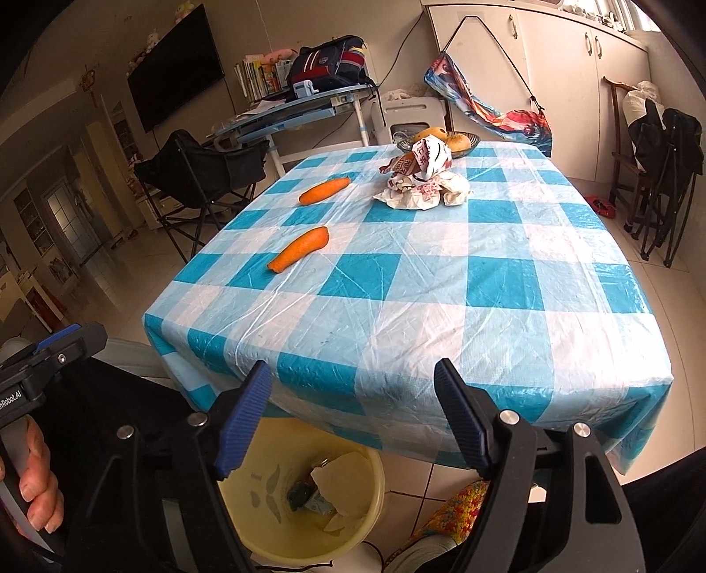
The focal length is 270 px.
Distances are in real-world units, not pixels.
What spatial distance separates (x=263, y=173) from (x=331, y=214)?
3.279 ft

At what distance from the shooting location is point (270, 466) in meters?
0.364

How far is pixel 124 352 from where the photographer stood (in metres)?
0.445

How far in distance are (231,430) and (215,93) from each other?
219.4cm

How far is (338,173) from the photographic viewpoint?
16.49 inches

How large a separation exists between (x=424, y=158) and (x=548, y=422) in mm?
241

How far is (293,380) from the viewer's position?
0.166 metres

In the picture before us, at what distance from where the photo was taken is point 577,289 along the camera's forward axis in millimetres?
142

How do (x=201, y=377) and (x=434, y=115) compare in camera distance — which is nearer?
(x=201, y=377)

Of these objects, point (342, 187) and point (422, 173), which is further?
point (342, 187)

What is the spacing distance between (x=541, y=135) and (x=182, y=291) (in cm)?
135.9

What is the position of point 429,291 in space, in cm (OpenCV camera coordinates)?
(5.2, -0.3, 18.1)

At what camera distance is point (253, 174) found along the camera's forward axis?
3.504 feet

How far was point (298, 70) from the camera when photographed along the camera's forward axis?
2.804 ft

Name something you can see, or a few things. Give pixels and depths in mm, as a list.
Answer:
- yellow bin [265,520]: 275 mm

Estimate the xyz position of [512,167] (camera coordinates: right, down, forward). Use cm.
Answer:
(23.1, -18.7, 31.2)

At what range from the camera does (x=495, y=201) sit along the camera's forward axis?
0.254 metres

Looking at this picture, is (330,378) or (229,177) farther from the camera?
(229,177)
